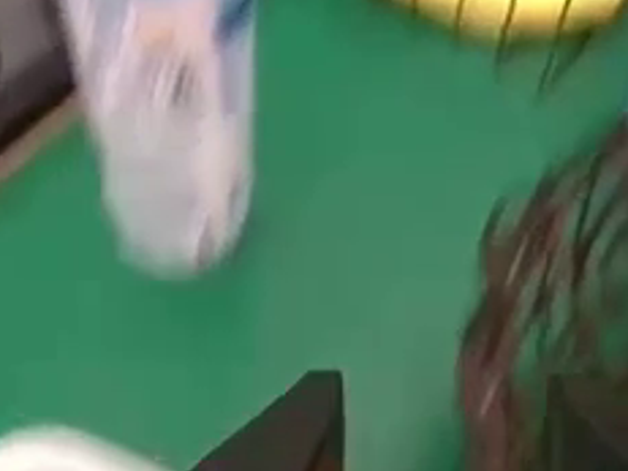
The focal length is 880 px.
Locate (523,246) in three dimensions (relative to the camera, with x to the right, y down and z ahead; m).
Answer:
(0.060, 0.003, 0.250)

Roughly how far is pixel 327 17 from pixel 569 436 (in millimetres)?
392

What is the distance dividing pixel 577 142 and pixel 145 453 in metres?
0.244

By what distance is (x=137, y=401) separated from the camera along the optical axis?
32.9cm

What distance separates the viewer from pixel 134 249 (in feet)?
1.169

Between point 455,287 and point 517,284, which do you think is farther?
point 455,287

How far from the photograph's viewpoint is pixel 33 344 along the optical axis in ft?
1.114

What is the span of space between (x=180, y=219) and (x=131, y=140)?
47mm

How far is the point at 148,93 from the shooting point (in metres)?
0.276

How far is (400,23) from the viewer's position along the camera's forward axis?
0.459m

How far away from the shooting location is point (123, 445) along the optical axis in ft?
1.050

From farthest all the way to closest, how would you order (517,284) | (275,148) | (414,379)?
1. (275,148)
2. (414,379)
3. (517,284)

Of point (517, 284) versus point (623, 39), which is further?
point (623, 39)

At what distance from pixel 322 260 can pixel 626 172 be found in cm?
13.5

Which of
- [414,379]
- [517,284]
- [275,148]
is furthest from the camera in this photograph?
[275,148]

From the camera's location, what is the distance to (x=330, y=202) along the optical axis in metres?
0.388

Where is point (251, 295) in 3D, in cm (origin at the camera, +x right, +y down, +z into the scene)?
(-2.5, 2.5, 35.9)

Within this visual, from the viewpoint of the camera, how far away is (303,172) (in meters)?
0.398

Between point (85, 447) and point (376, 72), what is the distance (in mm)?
227

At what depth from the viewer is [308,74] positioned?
43.3 cm

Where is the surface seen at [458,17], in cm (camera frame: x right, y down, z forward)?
(7.4, -11.1, 45.0)

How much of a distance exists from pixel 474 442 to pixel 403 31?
28.6 cm
